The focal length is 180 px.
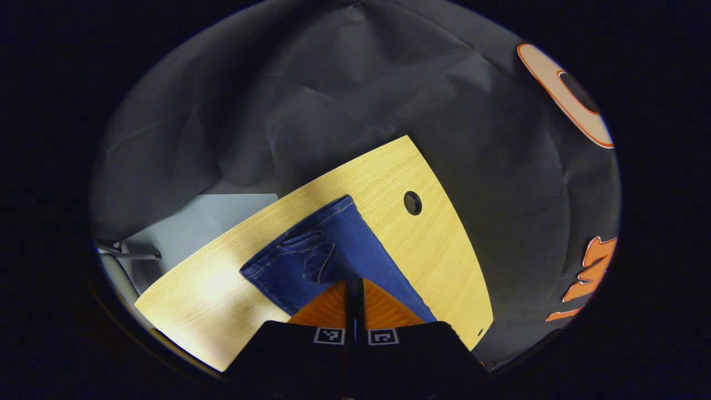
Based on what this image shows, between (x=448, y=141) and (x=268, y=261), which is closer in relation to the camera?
(x=268, y=261)

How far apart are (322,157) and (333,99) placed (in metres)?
0.245

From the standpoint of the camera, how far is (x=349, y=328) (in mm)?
68

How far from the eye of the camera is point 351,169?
1.103 feet

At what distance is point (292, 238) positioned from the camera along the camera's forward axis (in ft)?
0.778

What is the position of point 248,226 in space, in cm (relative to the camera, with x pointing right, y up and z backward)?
(-15.3, -3.6, -21.9)

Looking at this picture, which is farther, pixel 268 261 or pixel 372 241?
pixel 372 241

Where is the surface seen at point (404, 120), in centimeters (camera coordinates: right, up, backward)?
(12.5, 24.3, -39.7)

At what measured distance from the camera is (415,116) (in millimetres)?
370

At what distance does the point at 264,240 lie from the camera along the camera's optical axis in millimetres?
224

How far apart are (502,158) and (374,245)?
1.112 feet

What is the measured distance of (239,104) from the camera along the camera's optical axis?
344 millimetres

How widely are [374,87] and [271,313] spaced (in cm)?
55.4

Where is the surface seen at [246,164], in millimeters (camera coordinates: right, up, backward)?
(-479, 201, -657)

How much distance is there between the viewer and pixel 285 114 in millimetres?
453

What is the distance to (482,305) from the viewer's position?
51.7 centimetres

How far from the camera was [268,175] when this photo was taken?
75.1cm

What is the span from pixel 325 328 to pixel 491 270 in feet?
2.273

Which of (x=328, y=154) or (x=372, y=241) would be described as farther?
(x=328, y=154)

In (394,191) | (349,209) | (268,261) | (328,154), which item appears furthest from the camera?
(328,154)

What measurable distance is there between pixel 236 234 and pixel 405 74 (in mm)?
479

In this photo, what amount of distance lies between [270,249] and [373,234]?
17.7 cm

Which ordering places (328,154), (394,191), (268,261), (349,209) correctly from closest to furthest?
(268,261), (349,209), (394,191), (328,154)
